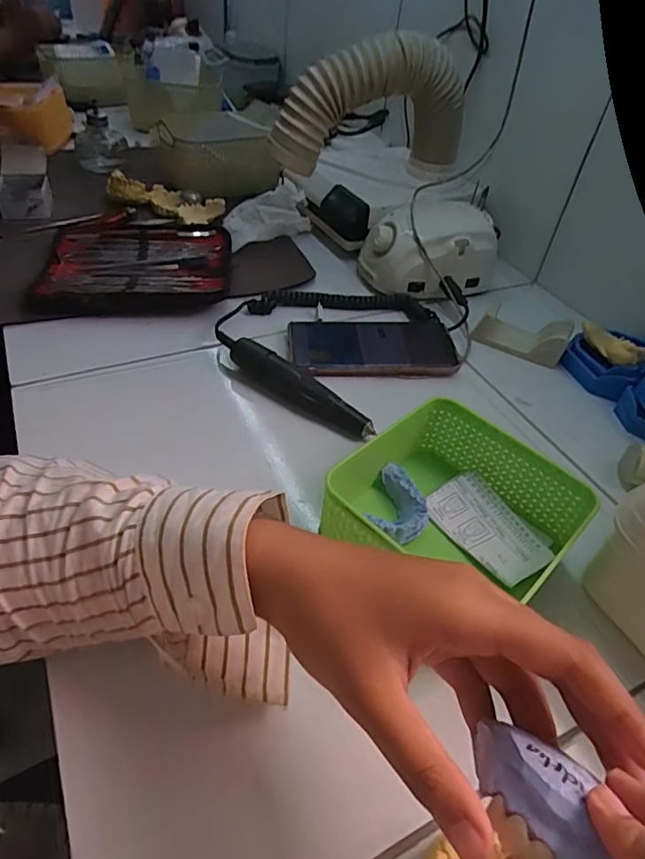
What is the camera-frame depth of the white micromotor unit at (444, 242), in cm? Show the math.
Edges: (359, 251), (497, 251)
Physical size across the line of sight ≈ 15.7 cm
Size in the image = 497 − 359 = 138 px
Focal length ≈ 520 px
Distance = focal length × physical size / size in the image = 520 × 15.7 / 138 = 59.2 cm
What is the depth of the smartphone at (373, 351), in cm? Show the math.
Edges: (288, 348), (456, 348)
Physical size across the line of sight ≈ 16.3 cm
Size in the image = 456 − 288 = 168 px
Distance = focal length × physical size / size in the image = 520 × 16.3 / 168 = 50.5 cm
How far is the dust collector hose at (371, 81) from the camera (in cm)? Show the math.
Edges: (277, 116), (463, 115)
Physical size across the line of sight ≈ 20.9 cm
Size in the image = √((463 − 277)² + (116 − 115)²) = 186 px
Distance = focal length × physical size / size in the image = 520 × 20.9 / 186 = 58.4 cm
